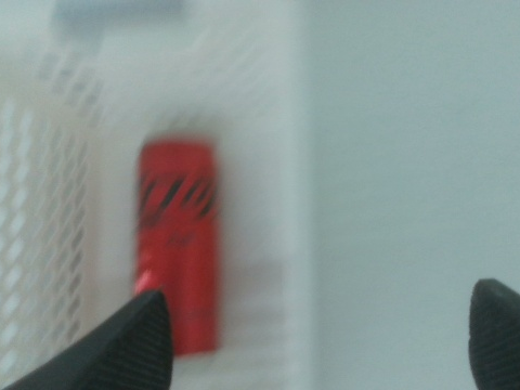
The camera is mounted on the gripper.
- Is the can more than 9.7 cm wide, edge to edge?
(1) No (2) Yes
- 1
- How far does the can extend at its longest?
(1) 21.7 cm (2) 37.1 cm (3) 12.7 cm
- 3
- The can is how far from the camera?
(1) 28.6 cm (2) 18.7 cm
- 1
